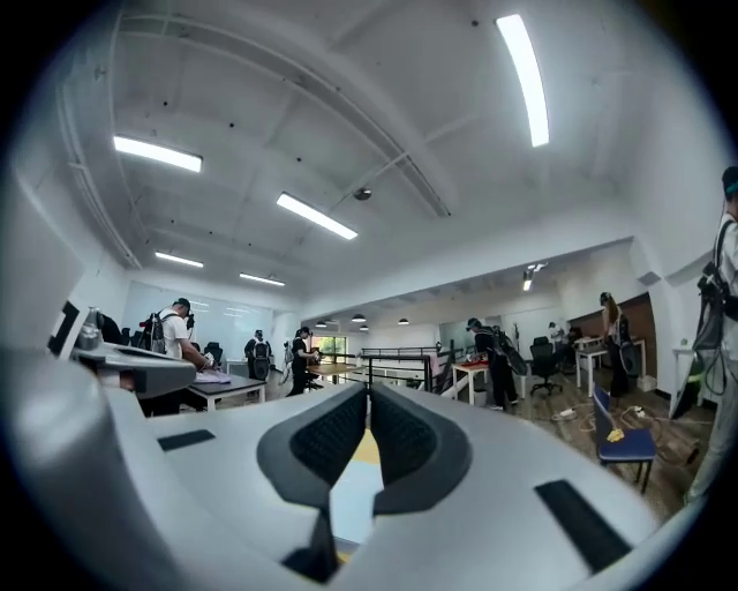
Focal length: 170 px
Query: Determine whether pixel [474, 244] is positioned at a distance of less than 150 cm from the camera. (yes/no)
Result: No
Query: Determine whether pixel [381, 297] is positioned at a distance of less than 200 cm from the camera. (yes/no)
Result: No
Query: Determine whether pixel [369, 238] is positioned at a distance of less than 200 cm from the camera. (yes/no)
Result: No
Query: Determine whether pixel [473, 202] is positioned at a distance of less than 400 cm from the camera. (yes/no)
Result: Yes
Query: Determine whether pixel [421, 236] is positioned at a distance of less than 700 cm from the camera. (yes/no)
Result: Yes
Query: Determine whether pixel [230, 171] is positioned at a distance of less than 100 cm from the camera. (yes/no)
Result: No
